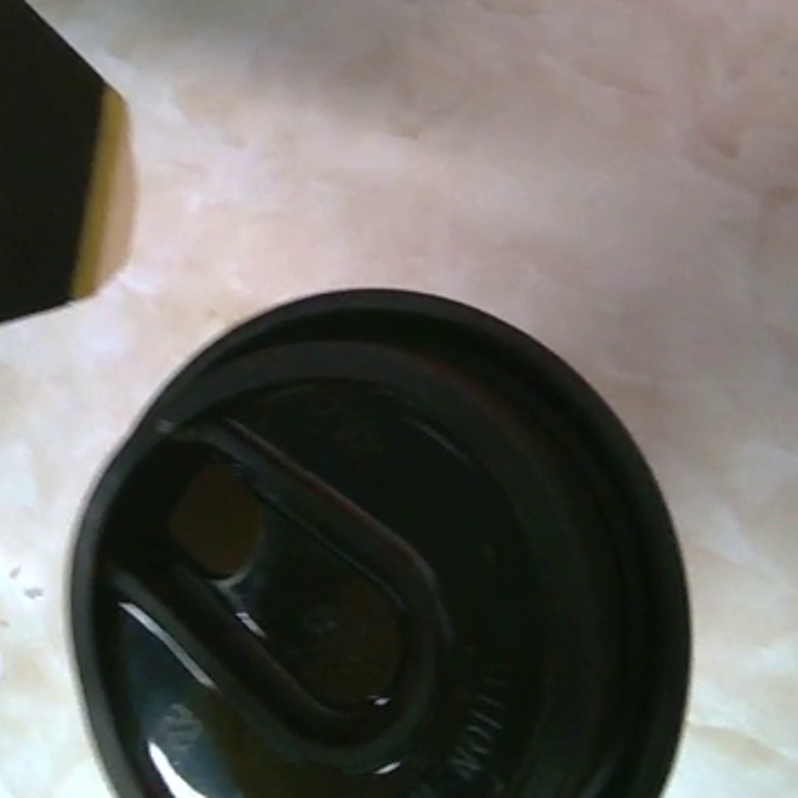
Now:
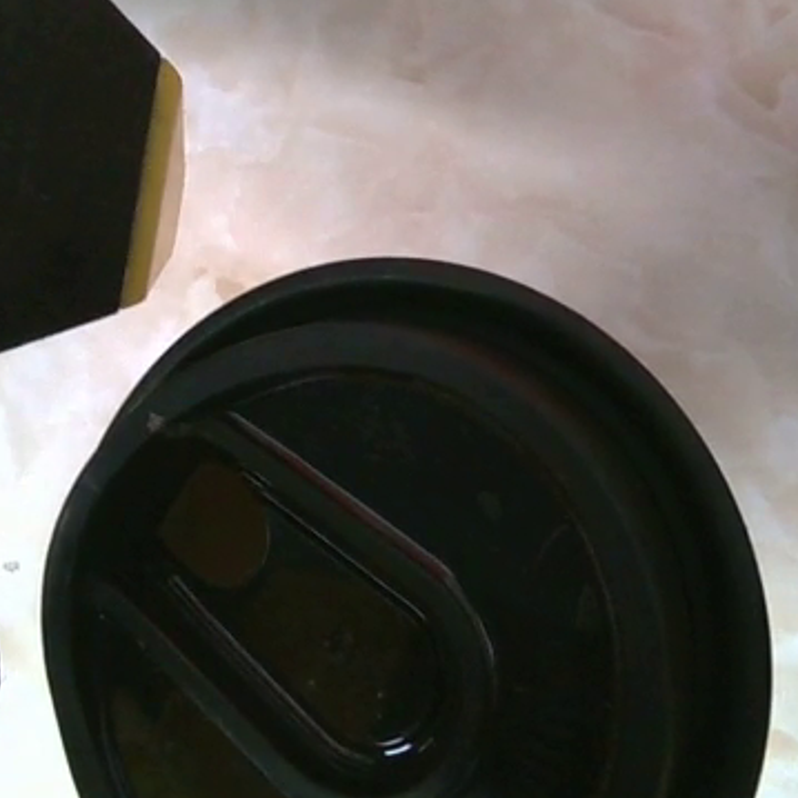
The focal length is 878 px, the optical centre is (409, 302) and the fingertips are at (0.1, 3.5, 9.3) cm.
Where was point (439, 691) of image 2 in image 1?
[403, 655]
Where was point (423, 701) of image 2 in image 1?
[390, 664]
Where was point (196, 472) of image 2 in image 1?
[201, 472]
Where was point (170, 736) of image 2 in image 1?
[175, 701]
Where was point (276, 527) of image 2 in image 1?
[269, 521]
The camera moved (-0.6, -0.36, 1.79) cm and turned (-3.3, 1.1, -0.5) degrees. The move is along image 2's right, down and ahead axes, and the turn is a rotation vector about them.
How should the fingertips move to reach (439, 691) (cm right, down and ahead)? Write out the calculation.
Same point in image 1: (403, 655)
Lens distortion: small
Corrected for the turn = (403, 655) rotated by (3.3, -1.1, 0.5) degrees = (384, 597)
Parallax in y = 597 − 691 = -94 px
Pixels from centre = 597 − 302 = 295 px
Depth = (focal length × move down − pixels from centre × move ahead) / parallax = (878 × (-0.36) − 295 × 1.79) / (-94) = (-316.08 − 528.05) / (-94) = -844.13 / (-94) = 9.0 cm
Right of the camera = (x − centre x) × depth / focal length = (439 − 409) × 9.0 / 878 = 0.3 cm
Down from the camera = (y − centre y) × depth / focal length = (691 − 302) × 9.0 / 878 = 4.0 cm
From the fingertips = (right, down, depth) − fingertips = (0.3, 4.0, 9.0) − (0.1, 3.5, 9.3) = (0.2, 0.5, -0.3) cm
Between the fingers? yes
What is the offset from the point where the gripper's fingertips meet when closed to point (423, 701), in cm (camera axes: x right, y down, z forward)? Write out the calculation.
Same point in image 1: (390, 664)
Lens distortion: small
Corrected for the turn = (390, 664) rotated by (3.3, -1.1, 0.5) degrees = (371, 606)
Parallax in y = 606 − 701 = -95 px
Pixels from centre = 606 − 302 = 304 px
Depth = (focal length × move down − pixels from centre × move ahead) / parallax = (878 × (-0.36) − 304 × 1.79) / (-95) = (-316.08 − 544.16) / (-95) = -860.24 / (-95) = 9.1 cm
Right of the camera = (x − centre x) × depth / focal length = (423 − 409) × 9.1 / 878 = 0.1 cm
Down from the camera = (y − centre y) × depth / focal length = (701 − 302) × 9.1 / 878 = 4.1 cm
From the fingertips = (right, down, depth) − fingertips = (0.1, 4.1, 9.1) − (0.1, 3.5, 9.3) = (0.0, 0.6, -0.2) cm
Between the fingers? yes
